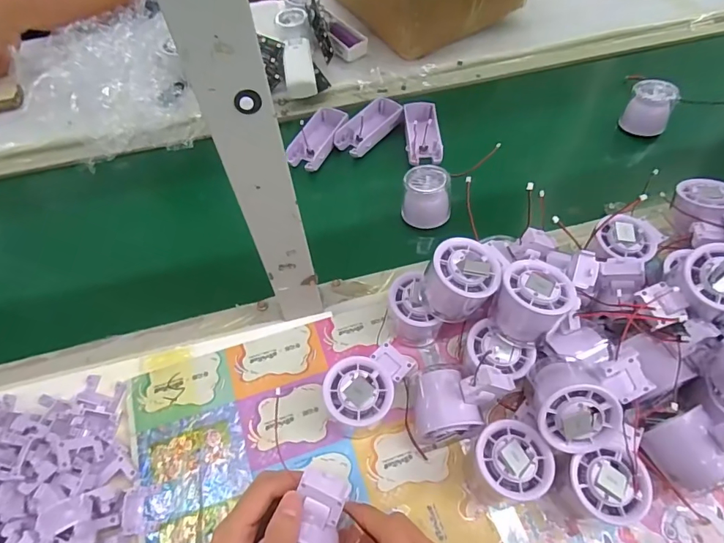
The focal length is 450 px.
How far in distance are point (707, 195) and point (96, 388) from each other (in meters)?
0.646

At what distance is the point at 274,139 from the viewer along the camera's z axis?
28.5cm

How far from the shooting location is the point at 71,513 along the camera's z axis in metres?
0.330

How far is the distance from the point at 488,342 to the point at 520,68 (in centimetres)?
53.1

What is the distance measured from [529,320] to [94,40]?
2.277 feet

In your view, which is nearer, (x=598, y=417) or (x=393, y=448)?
(x=598, y=417)

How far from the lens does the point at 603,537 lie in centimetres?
36.5

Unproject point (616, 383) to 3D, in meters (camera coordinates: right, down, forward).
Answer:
(0.192, 0.084, 0.339)

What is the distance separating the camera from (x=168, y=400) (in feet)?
1.374

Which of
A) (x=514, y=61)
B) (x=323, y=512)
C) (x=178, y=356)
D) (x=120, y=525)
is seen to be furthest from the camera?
(x=514, y=61)

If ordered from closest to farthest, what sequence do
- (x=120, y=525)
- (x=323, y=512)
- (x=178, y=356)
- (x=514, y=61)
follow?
(x=323, y=512) → (x=120, y=525) → (x=178, y=356) → (x=514, y=61)

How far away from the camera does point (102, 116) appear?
62.5 cm

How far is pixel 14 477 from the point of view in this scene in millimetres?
357

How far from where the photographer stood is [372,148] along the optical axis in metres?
0.624

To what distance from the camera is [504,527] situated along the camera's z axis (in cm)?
36.7

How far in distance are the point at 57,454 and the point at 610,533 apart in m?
0.455

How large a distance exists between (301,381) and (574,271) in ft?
0.897

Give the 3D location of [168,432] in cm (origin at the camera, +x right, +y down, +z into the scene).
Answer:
(-17.5, 14.5, 40.6)

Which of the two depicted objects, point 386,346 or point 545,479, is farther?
point 386,346

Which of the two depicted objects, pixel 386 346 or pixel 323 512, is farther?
pixel 386 346

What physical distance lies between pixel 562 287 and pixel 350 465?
0.237 meters

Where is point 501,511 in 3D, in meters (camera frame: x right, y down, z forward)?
(0.116, 0.199, 0.373)

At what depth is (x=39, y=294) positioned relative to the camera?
0.591 meters
